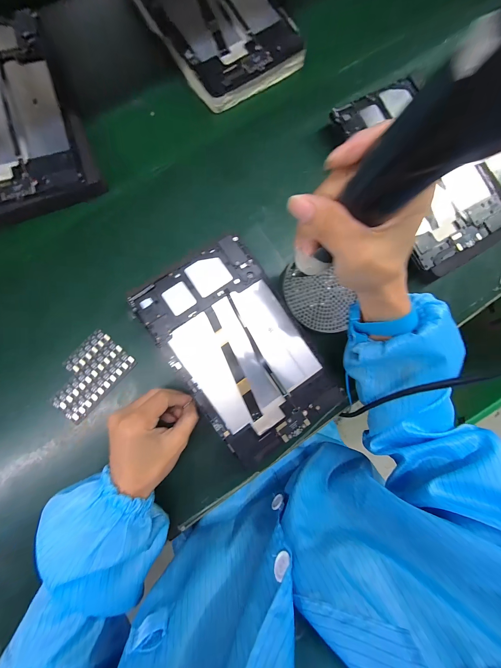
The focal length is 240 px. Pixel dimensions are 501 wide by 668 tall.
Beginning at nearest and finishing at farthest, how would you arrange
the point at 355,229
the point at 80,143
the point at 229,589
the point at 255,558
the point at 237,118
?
the point at 355,229 < the point at 229,589 < the point at 255,558 < the point at 80,143 < the point at 237,118

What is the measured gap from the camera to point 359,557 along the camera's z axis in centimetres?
19.8

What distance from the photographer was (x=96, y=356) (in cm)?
29.1

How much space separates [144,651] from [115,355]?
0.858ft

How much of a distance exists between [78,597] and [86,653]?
0.190 ft

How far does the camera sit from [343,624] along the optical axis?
160 millimetres

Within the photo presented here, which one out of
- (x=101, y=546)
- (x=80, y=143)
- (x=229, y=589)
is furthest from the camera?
(x=80, y=143)

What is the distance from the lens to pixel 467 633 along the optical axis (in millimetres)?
150

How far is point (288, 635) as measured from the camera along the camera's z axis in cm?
16.3

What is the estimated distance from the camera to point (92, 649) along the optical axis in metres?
0.215

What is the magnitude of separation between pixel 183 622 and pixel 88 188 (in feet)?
1.501

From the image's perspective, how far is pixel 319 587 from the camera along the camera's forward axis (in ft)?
0.594

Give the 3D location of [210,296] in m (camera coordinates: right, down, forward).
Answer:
(-0.047, -0.045, 0.287)

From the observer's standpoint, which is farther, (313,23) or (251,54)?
(313,23)

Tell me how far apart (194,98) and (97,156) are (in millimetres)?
158

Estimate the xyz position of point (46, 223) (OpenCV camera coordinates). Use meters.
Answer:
(-0.264, -0.142, 0.311)

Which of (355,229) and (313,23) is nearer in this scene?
(355,229)

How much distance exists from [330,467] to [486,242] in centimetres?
36.4

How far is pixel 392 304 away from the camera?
0.655 feet

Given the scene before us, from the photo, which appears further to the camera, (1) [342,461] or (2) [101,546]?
(1) [342,461]

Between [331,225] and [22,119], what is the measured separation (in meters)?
0.405

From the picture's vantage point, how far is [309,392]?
286 mm

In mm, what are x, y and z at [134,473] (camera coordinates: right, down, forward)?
(-107, 128, 221)
